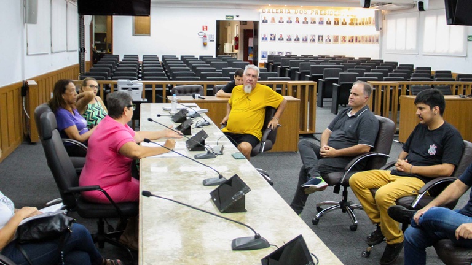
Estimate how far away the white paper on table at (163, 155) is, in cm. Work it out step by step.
Edges: (141, 143), (187, 155)
Actual span ≈ 35.1 cm
Apparent span = √((187 - 141)² + (155 - 143)²) = 48 px
Focal length ≈ 510 px
Depth = focal length · actual span / apparent span = 510 · 35.1 / 48 = 372.9 cm
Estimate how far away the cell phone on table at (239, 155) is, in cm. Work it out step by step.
Edges: (231, 155), (244, 155)
Actual span ≈ 9.0 cm
Apparent span = 244 - 231 = 13 px
Depth = focal length · actual span / apparent span = 510 · 9.0 / 13 = 353.1 cm
